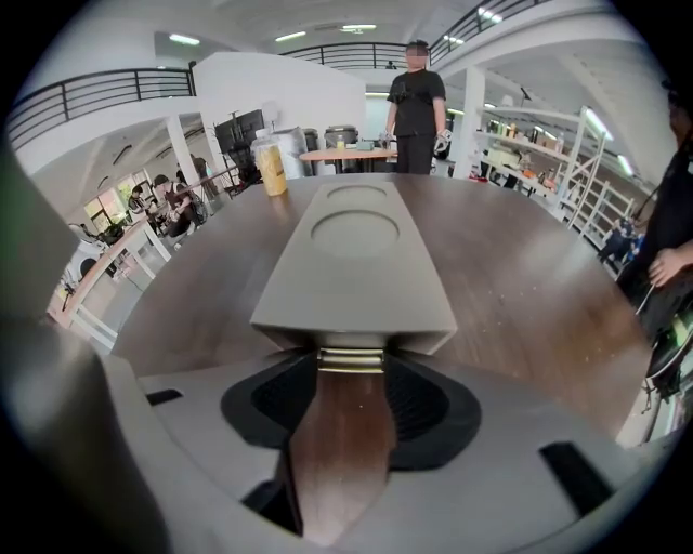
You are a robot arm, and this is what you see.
From the lens, pixel (383, 269) is about 11.0 cm away.
Seen from the camera, the small metal drawer handle at (349, 360) lies at a depth of 9.6 cm.
The estimated distance from the small metal drawer handle at (349, 360) to pixel (330, 193) is 21.2 cm.
Looking through the camera, pixel (386, 352) is about 9.3 cm away.
The segment joining pixel (383, 269) and pixel (386, 352) has a length of 5.4 cm.
Pixel (459, 350) lies at roughly 12.5 cm from the camera.
From where the picture was taken, pixel (293, 134) is about 180.2 cm away.
